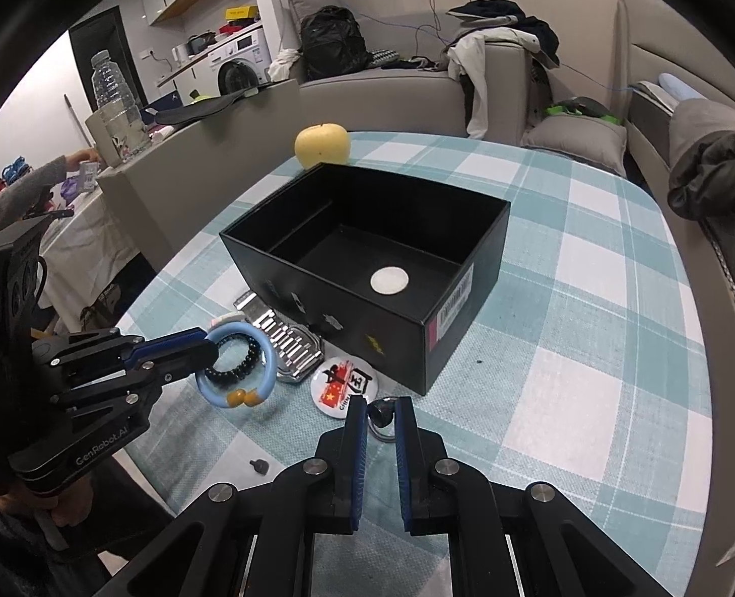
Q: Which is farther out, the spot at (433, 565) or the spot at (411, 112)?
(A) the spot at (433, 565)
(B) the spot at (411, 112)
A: B
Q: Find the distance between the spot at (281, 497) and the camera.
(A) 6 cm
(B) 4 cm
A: A
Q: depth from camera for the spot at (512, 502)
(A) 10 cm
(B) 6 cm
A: B
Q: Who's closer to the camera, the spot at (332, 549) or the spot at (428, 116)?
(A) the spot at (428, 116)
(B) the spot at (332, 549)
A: B
